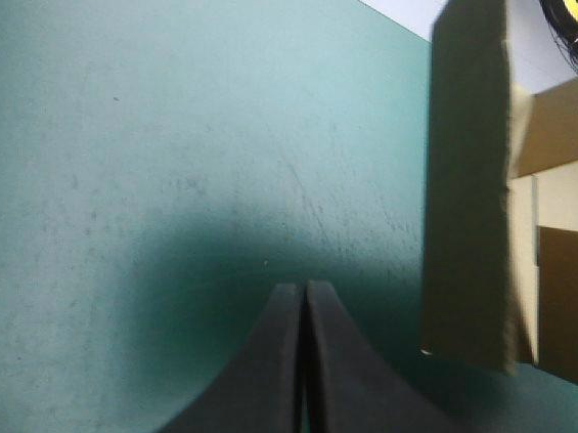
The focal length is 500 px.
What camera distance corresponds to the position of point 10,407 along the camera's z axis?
0.239 meters

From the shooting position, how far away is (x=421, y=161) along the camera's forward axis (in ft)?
1.724

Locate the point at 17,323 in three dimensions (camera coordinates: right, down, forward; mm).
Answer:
(-130, 51, 251)

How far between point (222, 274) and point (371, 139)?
0.740 ft

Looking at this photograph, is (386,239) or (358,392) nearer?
(358,392)

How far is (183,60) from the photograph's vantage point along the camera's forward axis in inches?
14.61

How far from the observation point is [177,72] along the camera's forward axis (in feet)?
1.192

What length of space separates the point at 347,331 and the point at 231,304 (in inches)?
9.45

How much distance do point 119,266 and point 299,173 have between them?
0.167 metres

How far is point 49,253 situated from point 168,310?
0.235ft

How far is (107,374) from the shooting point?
0.881ft

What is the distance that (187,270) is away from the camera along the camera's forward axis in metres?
0.316

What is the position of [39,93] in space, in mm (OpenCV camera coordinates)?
(-145, -72, 295)

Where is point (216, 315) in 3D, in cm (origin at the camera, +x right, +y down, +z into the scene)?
(-4.5, 6.1, 31.7)

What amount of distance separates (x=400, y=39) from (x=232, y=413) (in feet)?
1.908

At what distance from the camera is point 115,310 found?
0.922 feet

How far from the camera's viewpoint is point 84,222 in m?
0.287

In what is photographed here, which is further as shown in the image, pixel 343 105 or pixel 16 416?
pixel 343 105

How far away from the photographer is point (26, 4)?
30.8 centimetres

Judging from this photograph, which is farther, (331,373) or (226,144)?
(226,144)

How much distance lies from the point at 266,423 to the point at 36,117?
0.905 ft

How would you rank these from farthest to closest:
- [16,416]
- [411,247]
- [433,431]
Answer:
1. [411,247]
2. [16,416]
3. [433,431]

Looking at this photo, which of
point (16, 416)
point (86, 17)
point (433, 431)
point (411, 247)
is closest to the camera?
point (433, 431)
